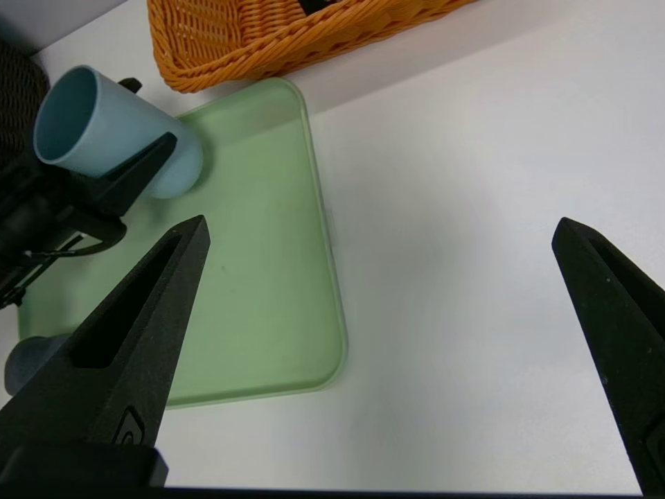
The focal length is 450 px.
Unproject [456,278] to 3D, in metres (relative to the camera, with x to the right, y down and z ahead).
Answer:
(0.091, 0.022, 0.327)

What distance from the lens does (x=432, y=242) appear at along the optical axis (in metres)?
0.337

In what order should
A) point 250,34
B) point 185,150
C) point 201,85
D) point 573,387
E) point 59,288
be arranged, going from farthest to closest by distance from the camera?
point 59,288, point 250,34, point 185,150, point 201,85, point 573,387

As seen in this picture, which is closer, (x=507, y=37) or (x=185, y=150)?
(x=507, y=37)

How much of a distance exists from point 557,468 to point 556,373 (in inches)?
2.40

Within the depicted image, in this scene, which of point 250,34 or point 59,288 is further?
point 59,288

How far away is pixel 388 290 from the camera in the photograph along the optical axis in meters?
0.346

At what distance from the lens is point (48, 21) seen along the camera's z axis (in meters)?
0.506

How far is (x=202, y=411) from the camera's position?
1.322 feet

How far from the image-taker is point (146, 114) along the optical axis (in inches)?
13.39

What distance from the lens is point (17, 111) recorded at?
470 mm

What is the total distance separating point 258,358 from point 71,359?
319 millimetres

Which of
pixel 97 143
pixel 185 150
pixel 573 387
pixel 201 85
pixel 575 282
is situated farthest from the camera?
pixel 185 150

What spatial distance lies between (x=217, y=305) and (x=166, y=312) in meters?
0.324

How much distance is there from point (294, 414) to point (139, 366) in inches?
12.21

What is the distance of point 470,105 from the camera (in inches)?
13.28

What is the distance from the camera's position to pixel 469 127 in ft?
1.101

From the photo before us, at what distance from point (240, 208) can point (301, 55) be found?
5.50 inches

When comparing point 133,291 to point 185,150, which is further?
point 185,150

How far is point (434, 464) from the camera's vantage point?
31.9 cm

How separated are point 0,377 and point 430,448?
0.496m

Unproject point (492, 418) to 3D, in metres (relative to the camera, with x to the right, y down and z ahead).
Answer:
(0.111, 0.116, 0.306)

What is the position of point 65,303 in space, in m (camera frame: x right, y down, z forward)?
(-0.287, 0.058, 0.486)
